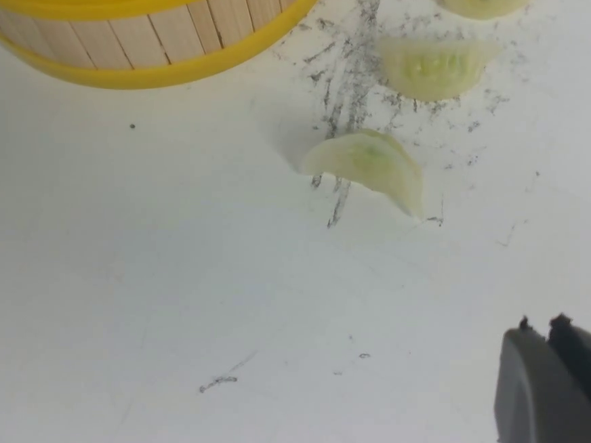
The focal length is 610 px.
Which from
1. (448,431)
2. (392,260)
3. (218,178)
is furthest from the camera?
(218,178)

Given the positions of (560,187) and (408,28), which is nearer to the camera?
(560,187)

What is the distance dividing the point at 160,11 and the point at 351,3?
0.114 metres

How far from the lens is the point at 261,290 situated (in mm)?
284

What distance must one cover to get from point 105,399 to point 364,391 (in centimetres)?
11.4

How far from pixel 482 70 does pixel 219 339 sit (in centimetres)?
18.7

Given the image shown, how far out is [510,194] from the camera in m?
0.290

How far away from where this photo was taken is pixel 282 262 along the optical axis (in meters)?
0.289

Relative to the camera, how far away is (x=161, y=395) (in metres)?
0.271

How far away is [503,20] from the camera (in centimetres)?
33.0

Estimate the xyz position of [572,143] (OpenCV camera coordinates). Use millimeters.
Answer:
(133, -37, 297)

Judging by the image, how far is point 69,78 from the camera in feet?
1.110

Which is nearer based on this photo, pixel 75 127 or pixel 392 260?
pixel 392 260

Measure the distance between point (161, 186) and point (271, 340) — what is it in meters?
0.099

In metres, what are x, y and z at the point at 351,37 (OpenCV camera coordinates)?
(0.031, -0.100, 0.336)

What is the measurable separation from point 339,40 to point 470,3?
2.77 inches

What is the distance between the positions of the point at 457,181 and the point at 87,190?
18.6 cm

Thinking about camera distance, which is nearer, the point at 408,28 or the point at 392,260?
the point at 392,260

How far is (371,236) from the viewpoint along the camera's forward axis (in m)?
0.289

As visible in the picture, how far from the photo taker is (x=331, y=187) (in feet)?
0.989

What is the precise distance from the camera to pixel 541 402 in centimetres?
8.7

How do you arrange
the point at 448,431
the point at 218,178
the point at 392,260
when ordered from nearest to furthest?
the point at 448,431
the point at 392,260
the point at 218,178

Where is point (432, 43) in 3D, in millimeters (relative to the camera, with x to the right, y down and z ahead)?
(67, -87, 300)
